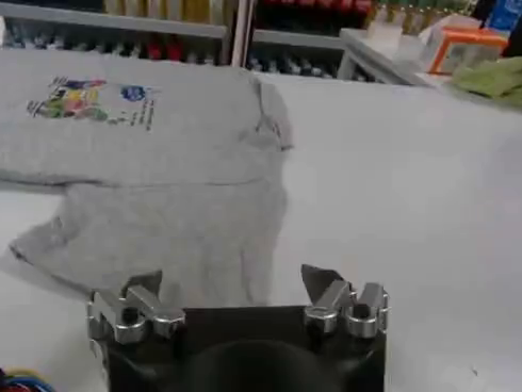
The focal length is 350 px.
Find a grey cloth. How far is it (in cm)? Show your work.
Position in the image: (196, 231)
Edges: (14, 252), (275, 239)
Apparent span = sqrt((275 - 14)^2 + (252 - 239)^2) = 261 px
True span: about 19.0 cm
Depth = focal length * true span / apparent span = 350 * 19.0 / 261 = 25.5 cm
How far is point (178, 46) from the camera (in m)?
1.42
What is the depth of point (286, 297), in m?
0.24
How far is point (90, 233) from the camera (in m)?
0.26
